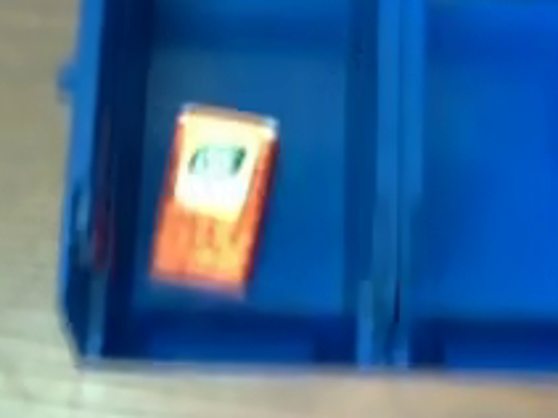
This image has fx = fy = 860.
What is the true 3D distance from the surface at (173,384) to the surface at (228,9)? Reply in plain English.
Around 5.9 inches.
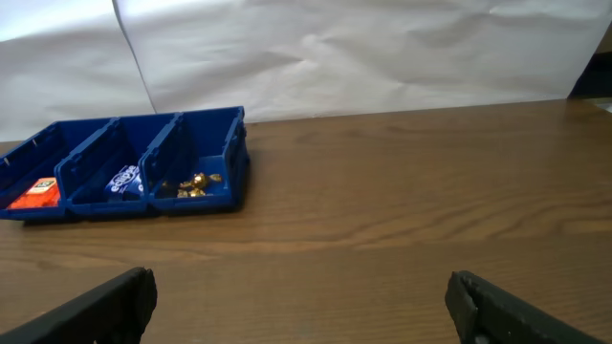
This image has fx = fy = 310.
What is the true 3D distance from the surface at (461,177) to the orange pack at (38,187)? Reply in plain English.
Around 22.2 inches.
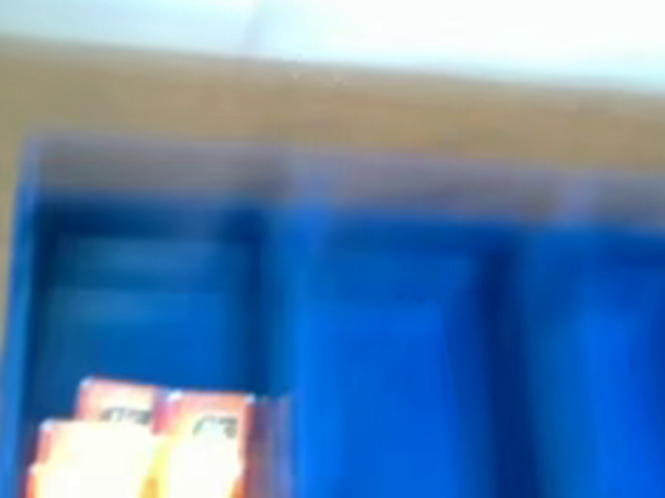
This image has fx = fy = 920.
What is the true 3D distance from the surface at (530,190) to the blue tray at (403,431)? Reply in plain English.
Around 6.4 inches.
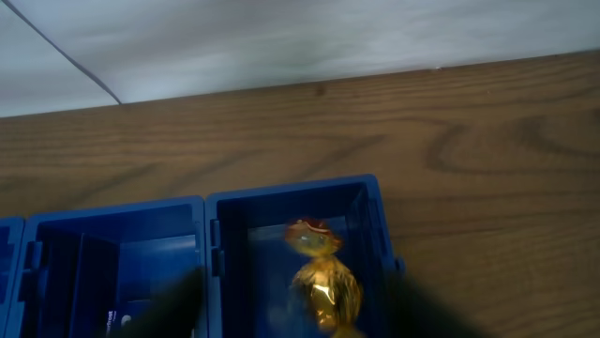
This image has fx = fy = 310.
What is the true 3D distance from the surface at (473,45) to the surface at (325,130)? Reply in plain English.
Around 5.8 inches.
